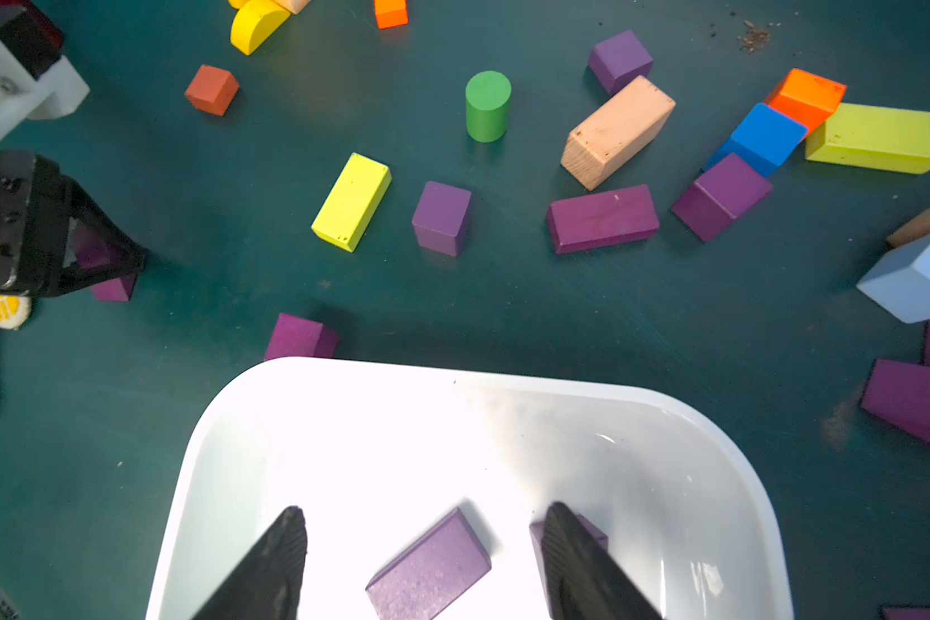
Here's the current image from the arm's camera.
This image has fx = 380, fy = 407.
| the shallow white plastic storage bin at column 460, row 375 forward offset from the gripper tips along the gripper's axis | 8 cm |
| the oblong purple brick at column 428, row 576 forward offset from the gripper tips along the gripper's axis | 6 cm |
| the shallow white plastic storage bin at column 460, row 375 offset left or right of the fingertips | right 2 cm |
| the oblong purple brick at column 428, row 576 vertical alignment error from the gripper's centerline, hand camera | down 11 cm |
